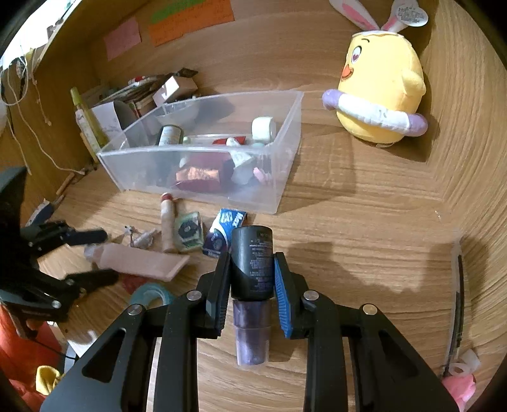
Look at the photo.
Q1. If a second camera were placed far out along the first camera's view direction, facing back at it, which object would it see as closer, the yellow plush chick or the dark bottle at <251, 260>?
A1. the yellow plush chick

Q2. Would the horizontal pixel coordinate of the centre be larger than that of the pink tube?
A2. yes

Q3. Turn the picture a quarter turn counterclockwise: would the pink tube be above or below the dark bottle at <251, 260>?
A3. below

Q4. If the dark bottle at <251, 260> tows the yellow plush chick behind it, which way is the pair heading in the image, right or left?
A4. left

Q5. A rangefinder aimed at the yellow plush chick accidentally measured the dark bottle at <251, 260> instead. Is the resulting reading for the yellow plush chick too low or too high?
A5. too low

